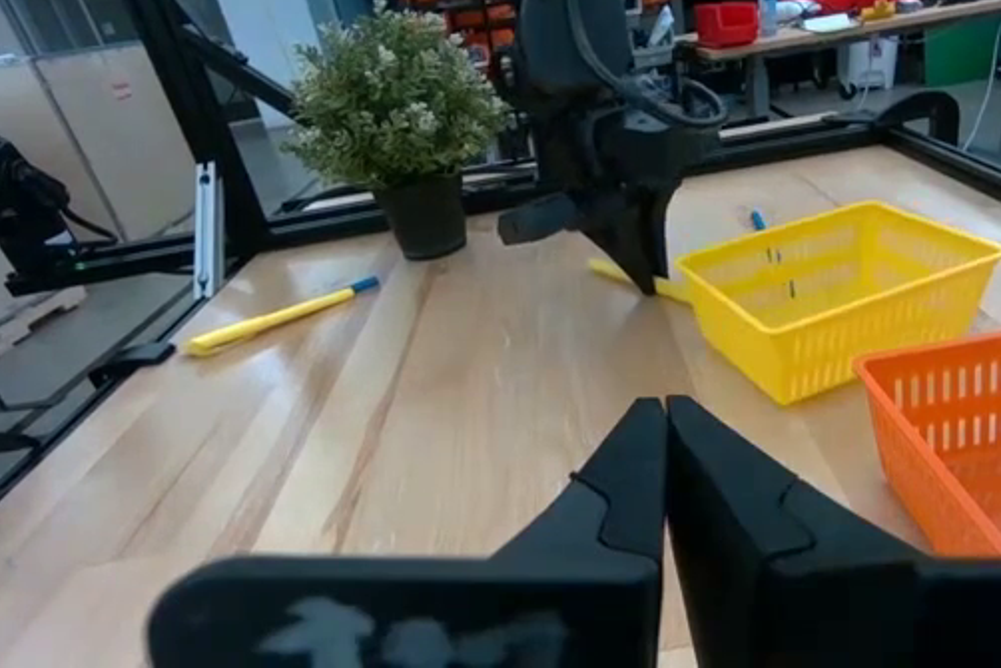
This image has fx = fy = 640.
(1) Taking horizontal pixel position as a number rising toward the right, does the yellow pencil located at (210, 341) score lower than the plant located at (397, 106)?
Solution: yes
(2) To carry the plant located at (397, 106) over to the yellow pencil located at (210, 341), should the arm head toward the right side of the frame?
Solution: no
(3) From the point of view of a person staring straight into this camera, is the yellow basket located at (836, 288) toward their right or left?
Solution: left
